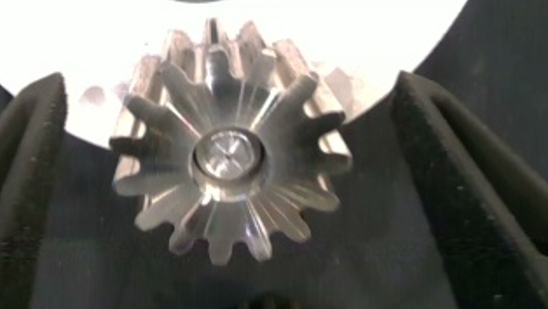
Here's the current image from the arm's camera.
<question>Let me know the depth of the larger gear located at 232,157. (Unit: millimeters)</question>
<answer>114 mm.</answer>
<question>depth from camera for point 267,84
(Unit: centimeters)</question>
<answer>10.7 cm.</answer>
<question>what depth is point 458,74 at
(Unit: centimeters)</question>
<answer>15.8 cm.</answer>
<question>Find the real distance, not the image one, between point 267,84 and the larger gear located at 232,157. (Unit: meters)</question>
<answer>0.017 m.</answer>
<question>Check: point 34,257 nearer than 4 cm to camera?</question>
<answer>No.</answer>
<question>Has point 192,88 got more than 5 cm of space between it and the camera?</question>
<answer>Yes.</answer>
